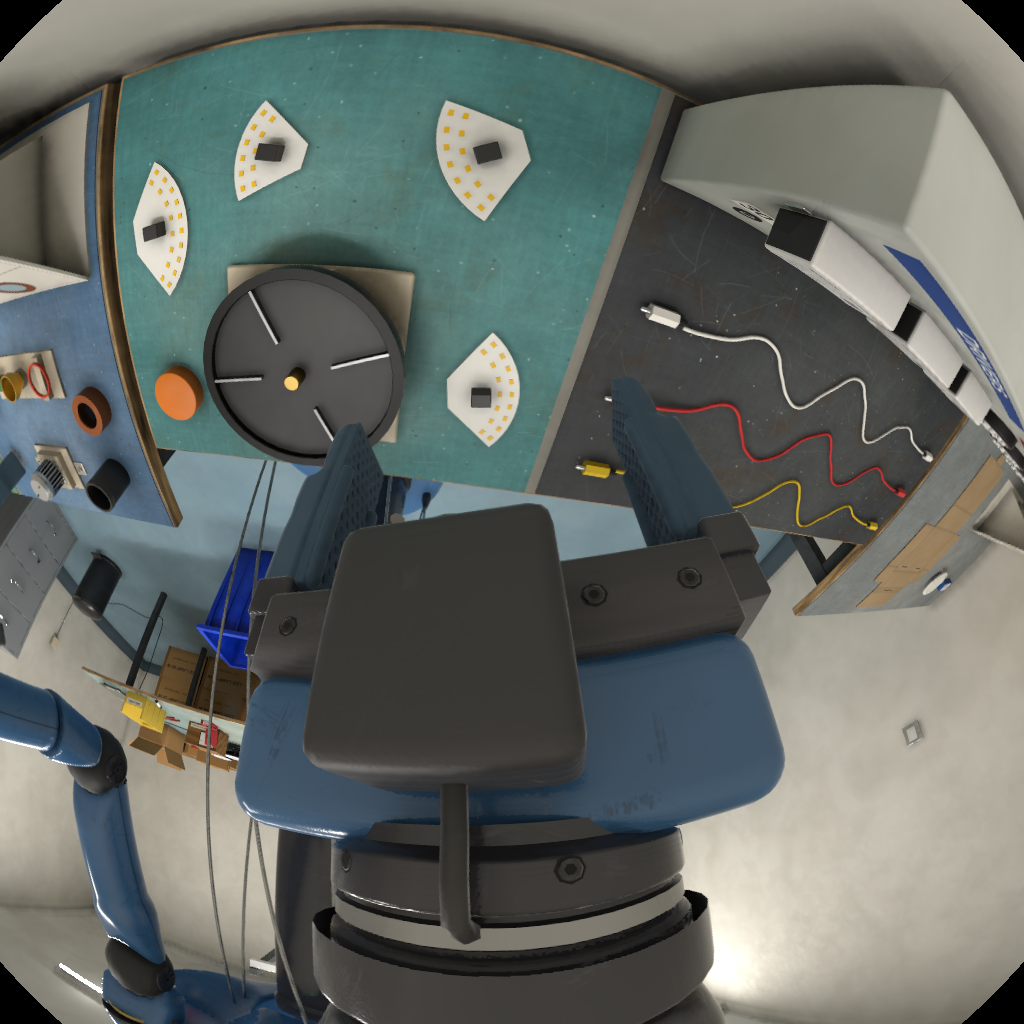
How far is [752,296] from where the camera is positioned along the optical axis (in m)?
0.30

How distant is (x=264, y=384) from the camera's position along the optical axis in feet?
0.97

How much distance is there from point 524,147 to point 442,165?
6.1cm

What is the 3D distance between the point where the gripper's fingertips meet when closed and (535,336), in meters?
0.21

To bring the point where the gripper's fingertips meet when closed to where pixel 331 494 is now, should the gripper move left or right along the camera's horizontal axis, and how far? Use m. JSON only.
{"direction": "left", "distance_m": 0.047}

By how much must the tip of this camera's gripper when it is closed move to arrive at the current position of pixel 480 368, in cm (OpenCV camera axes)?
(-1.9, -9.4, 19.1)

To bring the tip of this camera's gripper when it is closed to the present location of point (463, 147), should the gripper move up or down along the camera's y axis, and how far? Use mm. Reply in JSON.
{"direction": "up", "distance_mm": 228}

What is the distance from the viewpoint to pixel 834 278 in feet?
0.41

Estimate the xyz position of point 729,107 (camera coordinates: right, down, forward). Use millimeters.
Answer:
(132, -245, 135)

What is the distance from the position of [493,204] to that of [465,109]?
0.08 m

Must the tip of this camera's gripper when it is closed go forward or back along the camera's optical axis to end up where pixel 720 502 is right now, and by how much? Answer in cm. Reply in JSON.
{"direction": "back", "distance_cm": 6.3}

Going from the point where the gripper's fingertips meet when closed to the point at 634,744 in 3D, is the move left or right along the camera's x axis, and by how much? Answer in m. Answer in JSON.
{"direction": "right", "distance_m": 0.026}

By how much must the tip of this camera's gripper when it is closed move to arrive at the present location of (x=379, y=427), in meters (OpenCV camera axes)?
(-0.103, -0.039, 0.176)

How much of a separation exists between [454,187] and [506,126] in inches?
2.43

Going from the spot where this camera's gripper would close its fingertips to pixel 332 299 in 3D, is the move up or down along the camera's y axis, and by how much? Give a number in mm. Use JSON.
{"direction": "up", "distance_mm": 124}

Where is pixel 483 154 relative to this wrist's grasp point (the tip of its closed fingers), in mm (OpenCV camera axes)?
(-11, -213, 52)

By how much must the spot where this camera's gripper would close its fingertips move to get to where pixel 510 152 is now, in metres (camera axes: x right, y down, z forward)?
(0.008, -0.226, 0.061)

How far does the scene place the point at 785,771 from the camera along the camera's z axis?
4.899 feet

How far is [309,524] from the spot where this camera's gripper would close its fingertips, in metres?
0.08

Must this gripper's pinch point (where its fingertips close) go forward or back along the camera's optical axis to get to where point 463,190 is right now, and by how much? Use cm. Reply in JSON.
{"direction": "forward", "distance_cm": 8.1}
